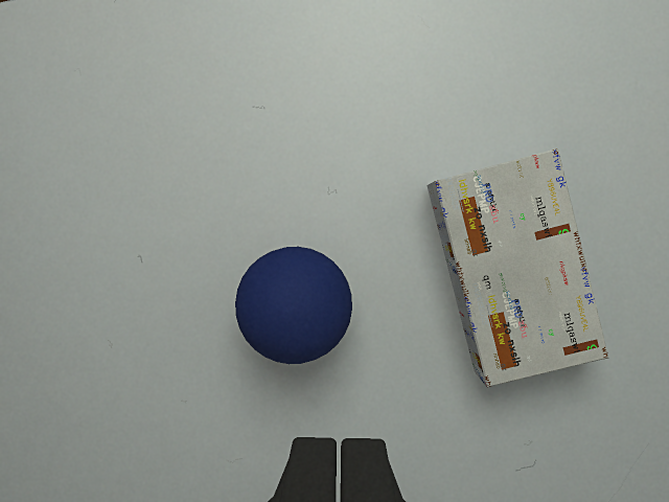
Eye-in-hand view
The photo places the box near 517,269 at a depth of 25 cm.
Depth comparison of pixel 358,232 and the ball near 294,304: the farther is pixel 358,232.
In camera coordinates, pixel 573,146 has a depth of 27 cm.
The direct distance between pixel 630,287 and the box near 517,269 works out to 8 cm.
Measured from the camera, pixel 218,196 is 28 cm away.
